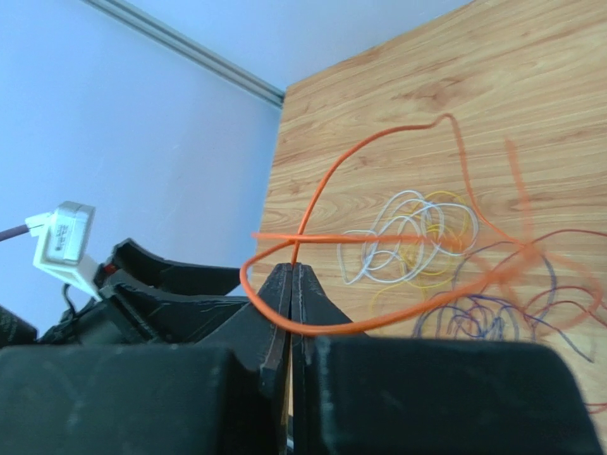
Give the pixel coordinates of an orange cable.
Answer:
(367, 142)

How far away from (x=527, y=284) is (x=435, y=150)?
0.24m

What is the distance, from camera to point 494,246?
524 millimetres

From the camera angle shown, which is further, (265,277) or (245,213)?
(245,213)

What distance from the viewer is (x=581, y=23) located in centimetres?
51.2

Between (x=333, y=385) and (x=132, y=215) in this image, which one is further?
(x=132, y=215)

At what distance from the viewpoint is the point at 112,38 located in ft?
2.58

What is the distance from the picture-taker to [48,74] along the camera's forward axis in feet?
2.33

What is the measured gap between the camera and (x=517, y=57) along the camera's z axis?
565 millimetres

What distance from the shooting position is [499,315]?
0.50 metres

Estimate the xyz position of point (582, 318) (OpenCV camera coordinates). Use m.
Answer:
(0.294, 0.096, 0.435)

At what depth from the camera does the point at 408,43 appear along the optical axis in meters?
0.73

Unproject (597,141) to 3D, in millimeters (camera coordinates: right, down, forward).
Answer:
(333, -98, 467)

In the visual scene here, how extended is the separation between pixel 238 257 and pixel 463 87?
594 millimetres

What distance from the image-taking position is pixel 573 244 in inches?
18.05

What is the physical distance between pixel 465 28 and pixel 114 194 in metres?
0.69

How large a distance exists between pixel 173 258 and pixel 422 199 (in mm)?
524
